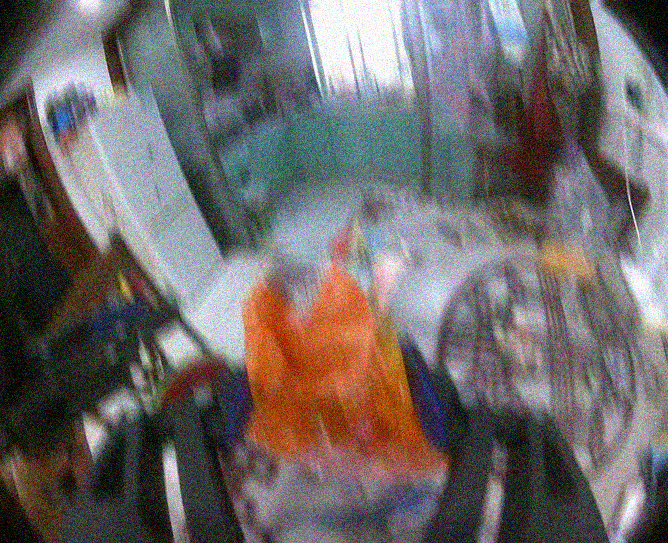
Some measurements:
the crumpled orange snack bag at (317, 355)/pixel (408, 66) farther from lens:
Pixel (408, 66)
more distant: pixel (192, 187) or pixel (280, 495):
Pixel (192, 187)
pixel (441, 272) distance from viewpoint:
44.9 cm
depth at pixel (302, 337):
8.5 cm
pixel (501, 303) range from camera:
37.5 cm
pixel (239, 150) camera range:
175.7 cm
